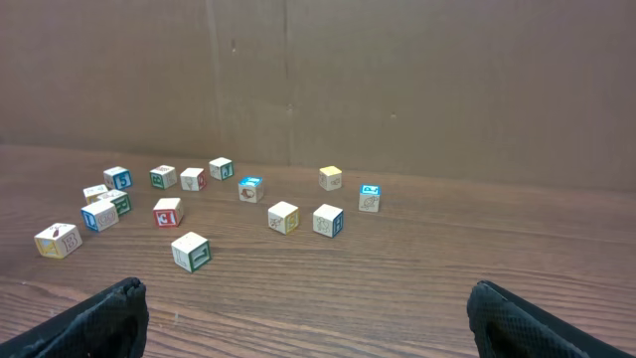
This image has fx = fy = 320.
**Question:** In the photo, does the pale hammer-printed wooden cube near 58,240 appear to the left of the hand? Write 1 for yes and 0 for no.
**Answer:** 1

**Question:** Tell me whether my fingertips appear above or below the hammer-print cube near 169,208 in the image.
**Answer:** below

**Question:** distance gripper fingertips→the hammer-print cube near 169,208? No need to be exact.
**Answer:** 40 cm

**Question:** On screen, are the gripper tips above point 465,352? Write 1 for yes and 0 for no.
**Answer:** 1

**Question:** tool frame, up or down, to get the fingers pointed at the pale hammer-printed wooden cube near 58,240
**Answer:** down

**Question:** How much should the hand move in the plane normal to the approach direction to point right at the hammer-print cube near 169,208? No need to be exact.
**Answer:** left by 20 cm; down by 15 cm

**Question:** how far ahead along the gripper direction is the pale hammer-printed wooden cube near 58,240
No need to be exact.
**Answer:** 24 cm

